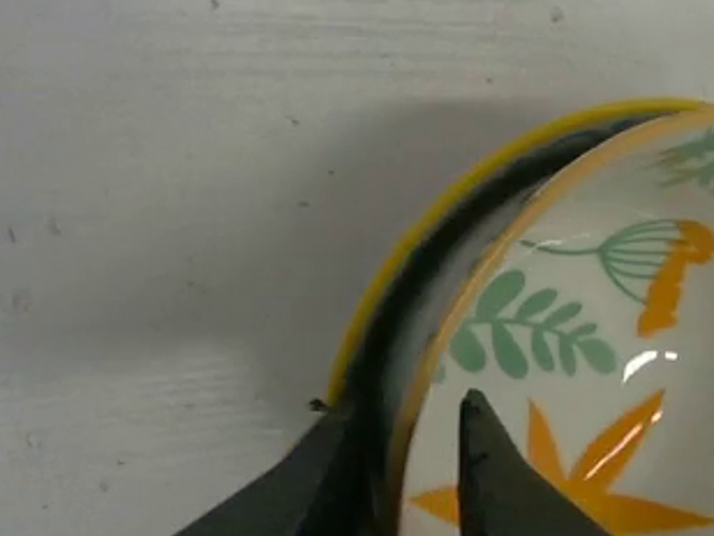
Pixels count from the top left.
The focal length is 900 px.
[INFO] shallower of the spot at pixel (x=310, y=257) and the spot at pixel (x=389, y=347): the spot at pixel (x=389, y=347)
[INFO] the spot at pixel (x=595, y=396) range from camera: 19.9 cm
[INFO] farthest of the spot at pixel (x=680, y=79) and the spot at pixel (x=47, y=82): the spot at pixel (x=680, y=79)
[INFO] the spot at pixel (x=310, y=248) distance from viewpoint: 20.3 cm
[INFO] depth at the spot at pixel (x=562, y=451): 19.9 cm
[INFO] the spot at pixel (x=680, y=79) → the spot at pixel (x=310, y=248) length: 9.9 cm
